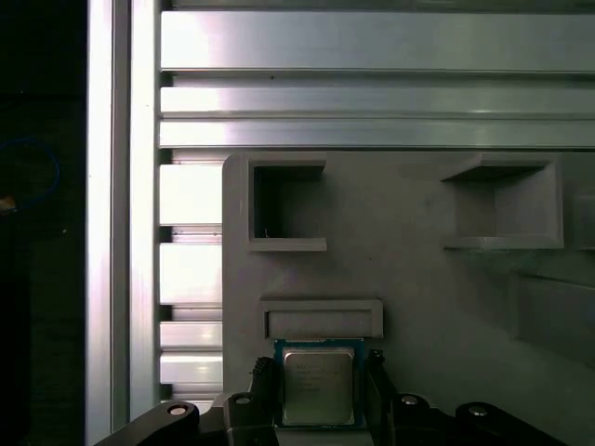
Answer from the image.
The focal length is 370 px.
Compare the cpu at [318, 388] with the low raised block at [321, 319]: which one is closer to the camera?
cpu
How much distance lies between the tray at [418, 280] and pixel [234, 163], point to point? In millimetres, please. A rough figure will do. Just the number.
108
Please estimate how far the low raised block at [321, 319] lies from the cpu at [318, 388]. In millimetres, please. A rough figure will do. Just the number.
33
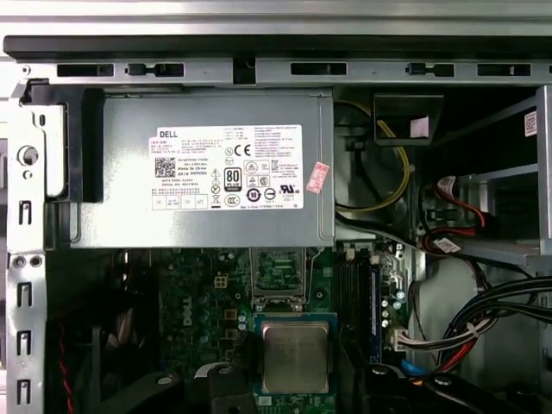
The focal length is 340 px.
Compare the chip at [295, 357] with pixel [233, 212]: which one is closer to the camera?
chip at [295, 357]
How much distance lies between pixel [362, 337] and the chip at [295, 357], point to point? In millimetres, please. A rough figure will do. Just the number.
177
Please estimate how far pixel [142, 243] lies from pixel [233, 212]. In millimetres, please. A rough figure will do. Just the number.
48
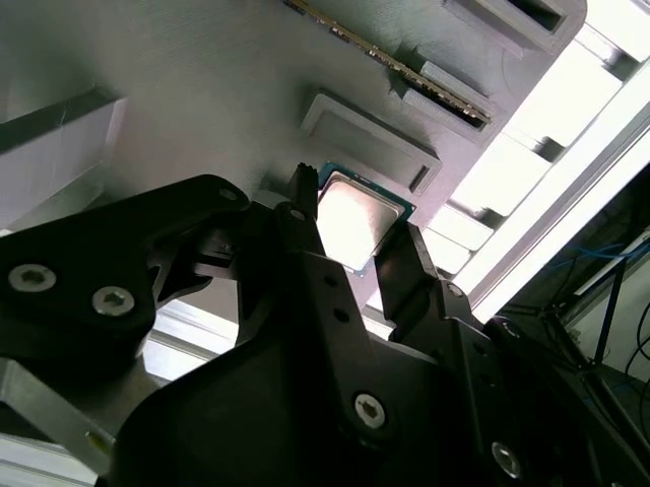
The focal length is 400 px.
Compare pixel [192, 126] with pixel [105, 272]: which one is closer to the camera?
pixel [105, 272]
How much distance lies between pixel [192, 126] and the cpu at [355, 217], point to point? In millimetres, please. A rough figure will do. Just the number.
79
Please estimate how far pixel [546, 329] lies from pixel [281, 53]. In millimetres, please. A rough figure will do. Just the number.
1252
